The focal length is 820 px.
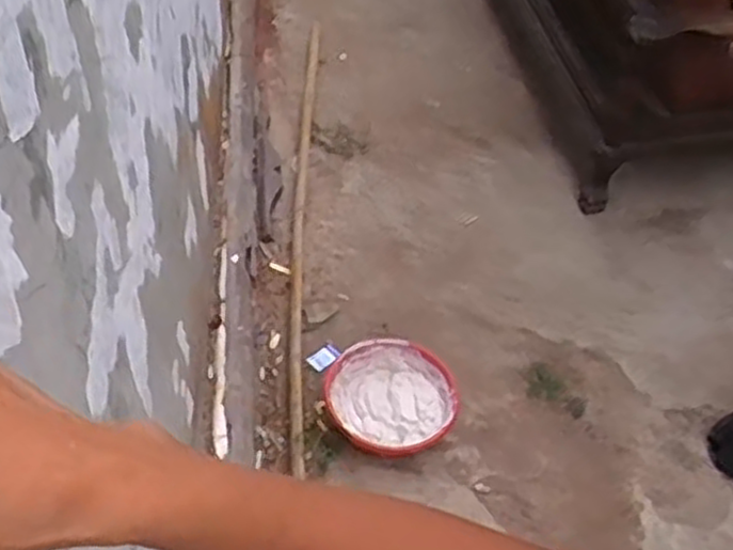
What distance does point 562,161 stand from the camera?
7.034ft

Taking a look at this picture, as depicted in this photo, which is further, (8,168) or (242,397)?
(242,397)

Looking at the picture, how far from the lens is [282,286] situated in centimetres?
186.6

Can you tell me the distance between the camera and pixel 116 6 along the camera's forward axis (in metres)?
1.07

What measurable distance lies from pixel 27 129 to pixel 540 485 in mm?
1194

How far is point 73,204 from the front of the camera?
32.72 inches

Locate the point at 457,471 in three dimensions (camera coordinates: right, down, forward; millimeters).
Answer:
(176, 381, 1591)

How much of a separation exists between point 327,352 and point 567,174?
32.71 inches

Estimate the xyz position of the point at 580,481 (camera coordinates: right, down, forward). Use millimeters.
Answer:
(410, 394, 1572)

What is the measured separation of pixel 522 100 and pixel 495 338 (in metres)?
0.73

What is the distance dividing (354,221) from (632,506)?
0.90m

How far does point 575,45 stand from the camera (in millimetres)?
2087

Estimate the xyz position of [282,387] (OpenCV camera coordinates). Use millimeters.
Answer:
(-170, 226, 1656)

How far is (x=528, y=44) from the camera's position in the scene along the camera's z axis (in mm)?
2315

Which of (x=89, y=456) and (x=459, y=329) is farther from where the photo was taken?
(x=459, y=329)

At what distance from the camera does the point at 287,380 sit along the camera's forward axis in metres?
1.66

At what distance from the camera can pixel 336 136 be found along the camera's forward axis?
2.22 meters

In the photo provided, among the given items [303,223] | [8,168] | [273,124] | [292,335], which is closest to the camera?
[8,168]

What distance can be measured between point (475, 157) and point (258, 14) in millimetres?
950

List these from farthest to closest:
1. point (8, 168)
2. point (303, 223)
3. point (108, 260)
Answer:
point (303, 223), point (108, 260), point (8, 168)

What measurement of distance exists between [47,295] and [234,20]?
1.95 meters

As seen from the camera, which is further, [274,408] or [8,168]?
[274,408]

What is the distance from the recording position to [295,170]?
83.18 inches
